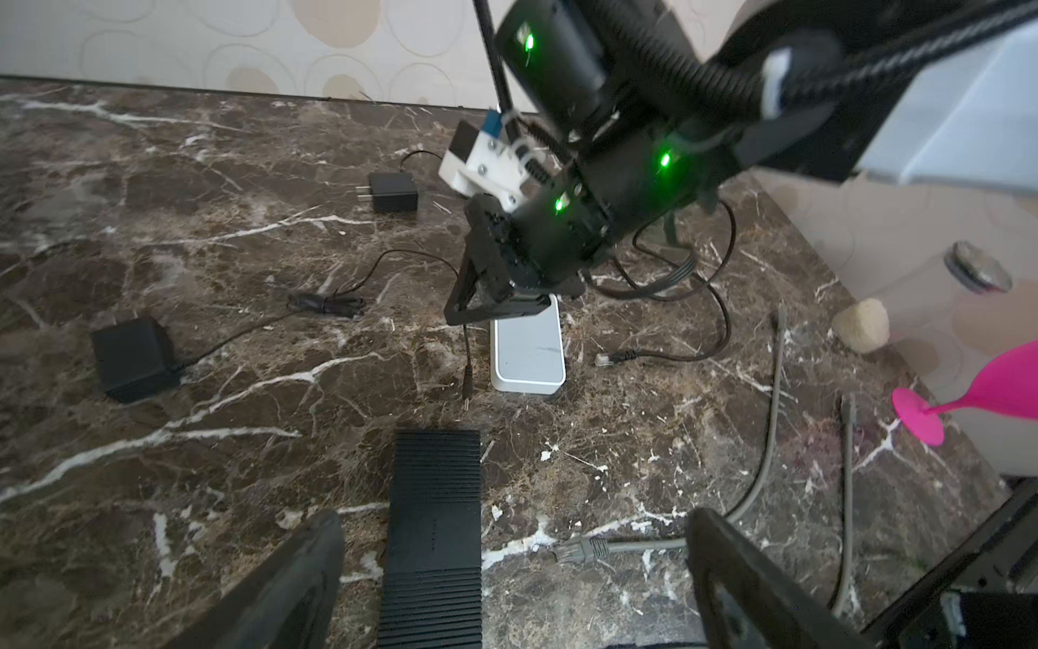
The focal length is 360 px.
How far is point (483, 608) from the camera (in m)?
0.263
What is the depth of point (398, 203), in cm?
41.2
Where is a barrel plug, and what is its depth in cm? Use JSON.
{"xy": [465, 387], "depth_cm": 34.0}
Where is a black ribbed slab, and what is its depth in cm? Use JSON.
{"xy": [436, 534], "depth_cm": 25.6}
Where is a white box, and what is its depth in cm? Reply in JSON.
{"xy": [527, 360], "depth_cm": 34.6}
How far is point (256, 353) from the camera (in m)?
0.306
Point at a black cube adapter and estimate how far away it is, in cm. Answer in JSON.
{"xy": [131, 360], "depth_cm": 25.9}
